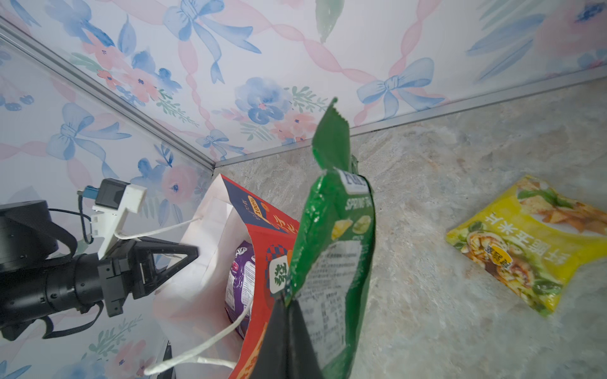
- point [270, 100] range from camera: 54.3 centimetres.
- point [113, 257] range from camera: 24.9 centimetres.
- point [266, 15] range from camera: 37.7 centimetres.
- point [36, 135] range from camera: 50.6 centimetres.
